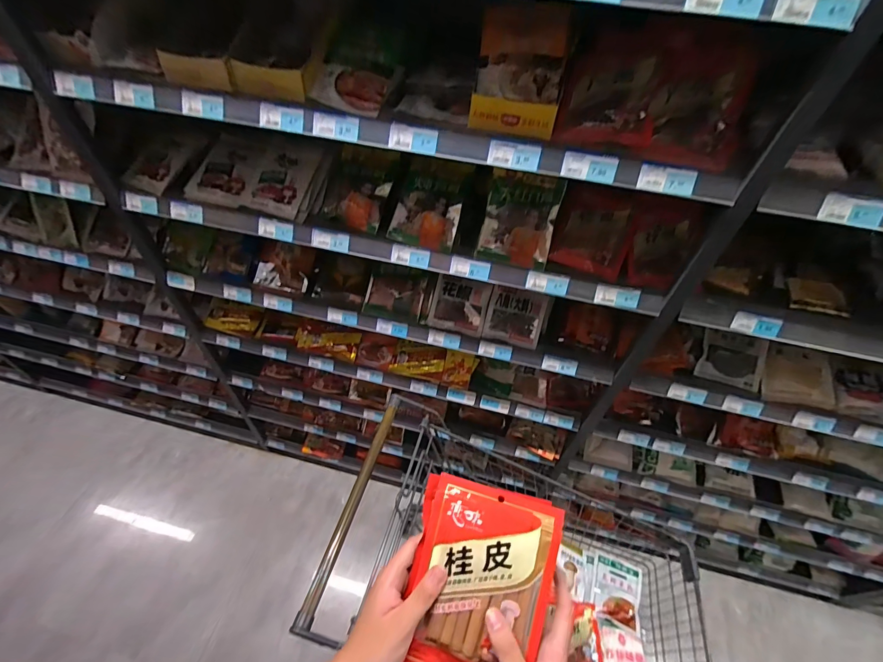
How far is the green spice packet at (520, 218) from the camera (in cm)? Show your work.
Edges: (533, 173), (512, 265)
Physical size: about 17.7 cm
Apparent size = sqrt((533 - 512)^2 + (265 - 173)^2) = 94 px
Focal length: about 380 px
Depth = focal length * physical size / apparent size = 380 * 17.7 / 94 = 71.6 cm
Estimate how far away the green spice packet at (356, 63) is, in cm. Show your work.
Edges: (381, 23), (343, 111)
Physical size: about 16.0 cm
Apparent size = sqrt((381 - 343)^2 + (111 - 23)^2) = 96 px
Depth = focal length * physical size / apparent size = 380 * 16.0 / 96 = 63.3 cm
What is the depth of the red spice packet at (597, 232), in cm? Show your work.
Edges: (605, 186), (584, 274)
Physical size: about 17.8 cm
Apparent size = sqrt((605 - 584)^2 + (274 - 186)^2) = 90 px
Depth = focal length * physical size / apparent size = 380 * 17.8 / 90 = 75.2 cm
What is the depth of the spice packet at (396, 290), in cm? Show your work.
Edges: (368, 285), (426, 300)
Physical size: about 14.5 cm
Apparent size = sqrt((426 - 368)^2 + (300 - 285)^2) = 60 px
Depth = focal length * physical size / apparent size = 380 * 14.5 / 60 = 91.8 cm
